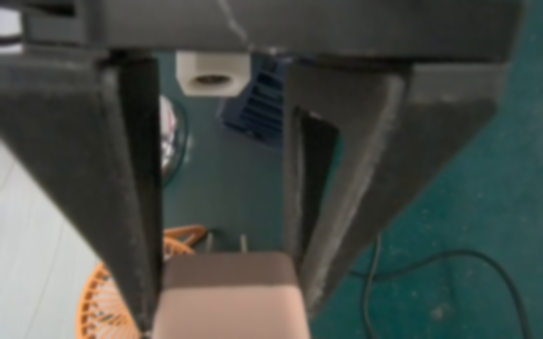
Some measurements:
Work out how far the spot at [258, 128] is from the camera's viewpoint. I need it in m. 0.338 meters
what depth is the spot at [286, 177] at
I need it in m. 0.102 meters
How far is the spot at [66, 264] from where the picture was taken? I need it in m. 0.435 meters
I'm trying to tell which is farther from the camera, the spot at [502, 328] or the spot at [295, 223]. The spot at [502, 328]
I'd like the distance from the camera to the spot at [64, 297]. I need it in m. 0.421 meters
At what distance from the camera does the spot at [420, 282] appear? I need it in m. 0.256 meters
